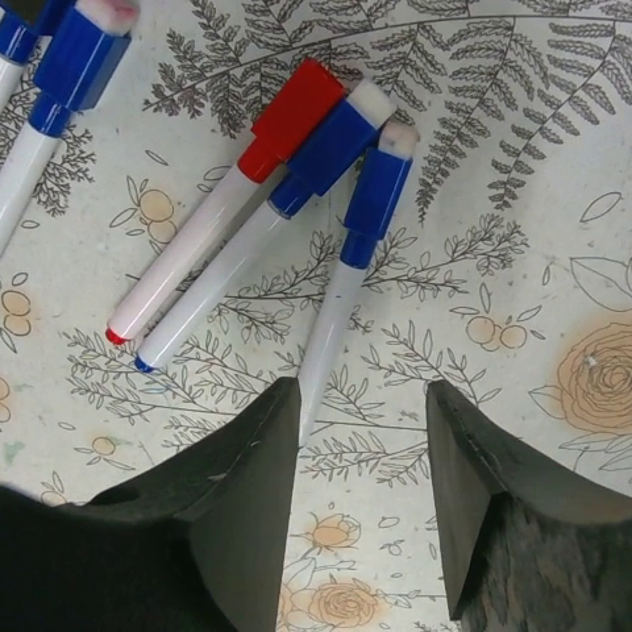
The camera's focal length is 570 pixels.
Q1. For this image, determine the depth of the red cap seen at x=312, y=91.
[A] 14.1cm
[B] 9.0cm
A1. A

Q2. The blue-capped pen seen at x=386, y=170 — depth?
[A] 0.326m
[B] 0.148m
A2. B

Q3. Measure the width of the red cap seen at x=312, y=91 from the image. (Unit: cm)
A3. 1.2cm.

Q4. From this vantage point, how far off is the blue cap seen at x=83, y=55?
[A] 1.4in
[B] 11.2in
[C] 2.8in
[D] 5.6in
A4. D

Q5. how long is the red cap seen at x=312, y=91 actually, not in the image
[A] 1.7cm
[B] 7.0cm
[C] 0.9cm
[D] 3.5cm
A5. D

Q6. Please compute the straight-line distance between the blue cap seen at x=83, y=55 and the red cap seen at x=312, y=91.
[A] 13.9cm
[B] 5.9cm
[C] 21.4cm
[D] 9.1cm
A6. B

